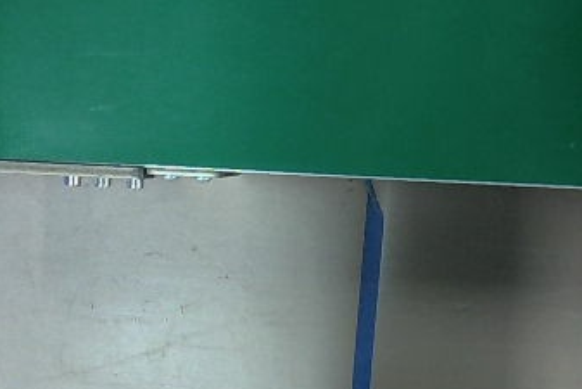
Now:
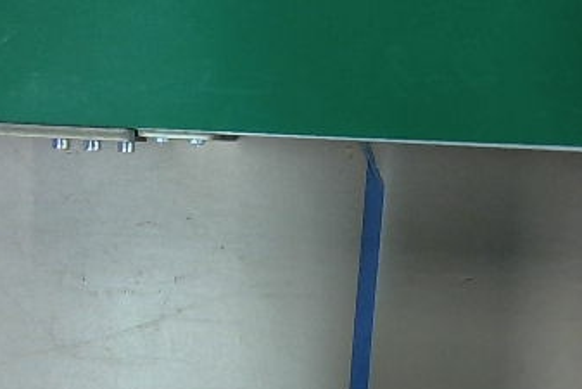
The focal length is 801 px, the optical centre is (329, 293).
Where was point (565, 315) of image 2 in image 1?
[560, 343]
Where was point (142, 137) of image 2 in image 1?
[151, 174]
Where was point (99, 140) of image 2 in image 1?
[109, 178]
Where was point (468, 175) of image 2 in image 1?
[465, 207]
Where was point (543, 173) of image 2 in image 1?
[537, 206]
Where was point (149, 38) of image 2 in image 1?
[158, 81]
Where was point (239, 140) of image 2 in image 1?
[243, 177]
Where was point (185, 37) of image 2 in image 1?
[193, 80]
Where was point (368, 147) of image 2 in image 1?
[368, 183]
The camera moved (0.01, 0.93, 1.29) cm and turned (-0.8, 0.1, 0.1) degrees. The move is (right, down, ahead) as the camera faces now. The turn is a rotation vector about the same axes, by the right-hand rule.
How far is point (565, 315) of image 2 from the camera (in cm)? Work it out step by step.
Match in image 1: (560, 343)
Lens distortion: small
Corrected for the turn = (560, 343) rotated by (0.8, -0.1, -0.1) degrees = (558, 331)
Parallax in y = 331 − 315 = 16 px
Pixels from centre = 331 − 293 = 38 px
Depth = (focal length × move down − pixels from centre × move ahead) ÷ parallax = (801 × 0.93 − 38 × 1.29) ÷ 16 = (744.93 − 49.02) ÷ 16 = 695.91 ÷ 16 = 43.5 cm
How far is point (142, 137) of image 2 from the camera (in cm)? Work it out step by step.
Match in image 1: (151, 174)
Lens distortion: small
Corrected for the turn = (151, 174) rotated by (0.8, -0.1, -0.1) degrees = (149, 163)
Parallax in y = 163 − 137 = 26 px
Pixels from centre = 163 − 293 = -130 px
Depth = (focal length × move down − pixels from centre × move ahead) ÷ parallax = (801 × 0.93 − (-130) × 1.29) ÷ 26 = (744.93 − (-167.7)) ÷ 26 = 912.63 ÷ 26 = 35.1 cm
